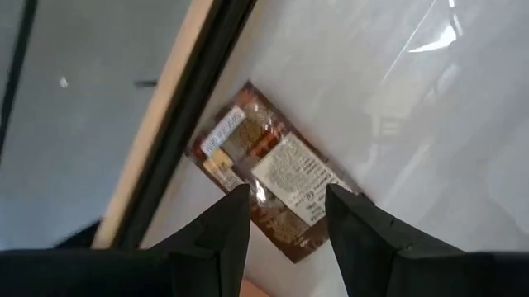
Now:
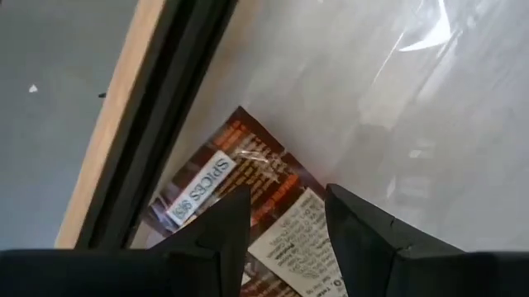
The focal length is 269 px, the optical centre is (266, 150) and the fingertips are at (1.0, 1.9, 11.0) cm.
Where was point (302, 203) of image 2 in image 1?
[286, 141]
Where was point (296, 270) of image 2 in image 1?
[282, 186]
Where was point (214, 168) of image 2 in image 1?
[232, 118]
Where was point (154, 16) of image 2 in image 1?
[199, 23]
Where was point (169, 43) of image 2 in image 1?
[207, 44]
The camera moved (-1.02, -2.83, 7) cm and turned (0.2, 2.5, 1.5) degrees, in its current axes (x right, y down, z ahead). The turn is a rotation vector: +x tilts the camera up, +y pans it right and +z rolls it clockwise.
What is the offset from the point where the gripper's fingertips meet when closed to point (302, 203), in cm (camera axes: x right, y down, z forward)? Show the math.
Same point in image 1: (286, 141)
Lens distortion: small
Without the rotation = (286, 141) rotated by (-0.2, -2.5, -1.5) degrees = (274, 142)
Disparity in y = 142 − 203 = -61 px
Pixels from centre = 142 − 150 = -8 px
Depth = (focal length × move down − pixels from centre × move ahead) ÷ disparity = (269 × (-2.83) − (-8) × 7) ÷ (-61) = (-761.27 − (-56)) ÷ (-61) = -705.27 ÷ (-61) = 11.6 cm
Right of the camera = (x − centre x) × depth ÷ focal length = (302 − 266) × 11.6 ÷ 269 = 1.6 cm
Down from the camera = (y − centre y) × depth ÷ focal length = (203 − 150) × 11.6 ÷ 269 = 2.3 cm
From the fingertips = (right, down, depth) − fingertips = (1.6, 2.3, 11.6) − (1.0, 1.9, 11.0) = (0.6, 0.4, 0.6) cm
Between the fingers? yes
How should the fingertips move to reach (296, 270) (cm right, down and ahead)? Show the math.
Same point in image 1: (282, 186)
Lens distortion: small
Without the rotation = (282, 186) rotated by (-0.2, -2.5, -1.5) degrees = (271, 187)
Disparity in y = 187 − 270 = -83 px
Pixels from centre = 187 − 150 = 37 px
Depth = (focal length × move down − pixels from centre × move ahead) ÷ disparity = (269 × (-2.83) − 37 × 7) ÷ (-83) = (-761.27 − 259) ÷ (-83) = -1020.27 ÷ (-83) = 12.3 cm
Right of the camera = (x − centre x) × depth ÷ focal length = (296 − 266) × 12.3 ÷ 269 = 1.4 cm
Down from the camera = (y − centre y) × depth ÷ focal length = (270 − 150) × 12.3 ÷ 269 = 5.5 cm
From the fingertips = (right, down, depth) − fingertips = (1.4, 5.5, 12.3) − (1.0, 1.9, 11.0) = (0.4, 3.6, 1.3) cm
Between the fingers? no
